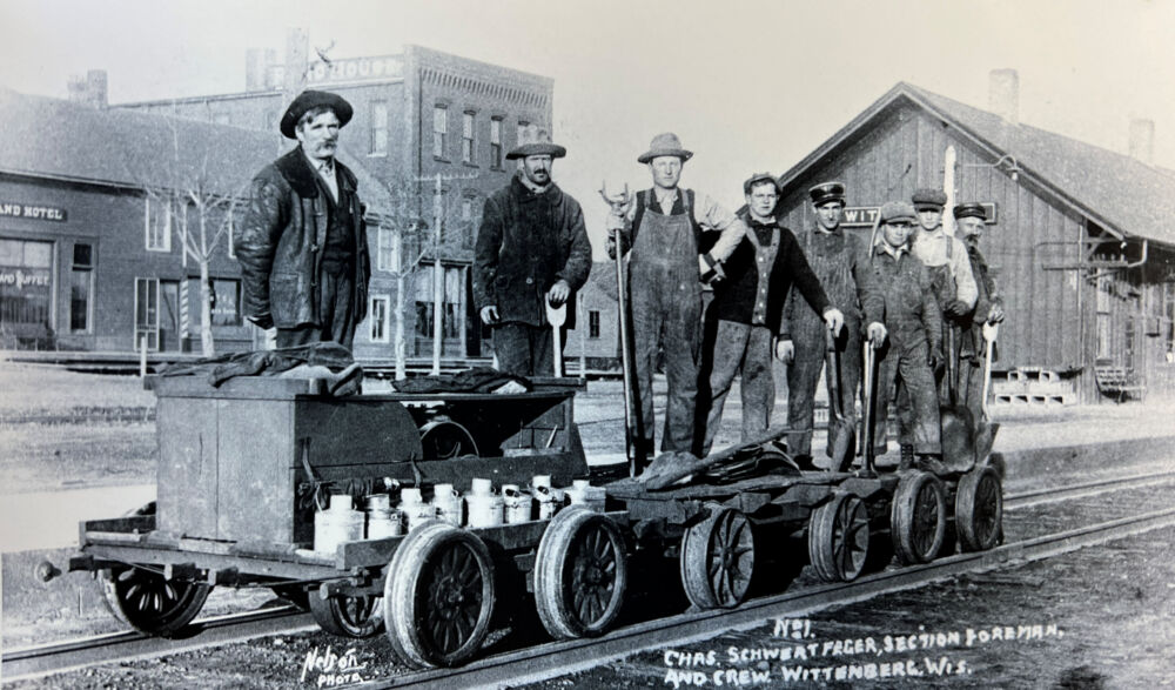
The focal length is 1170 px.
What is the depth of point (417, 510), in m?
4.828
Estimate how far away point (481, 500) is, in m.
5.027
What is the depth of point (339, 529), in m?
4.504
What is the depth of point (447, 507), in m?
4.957
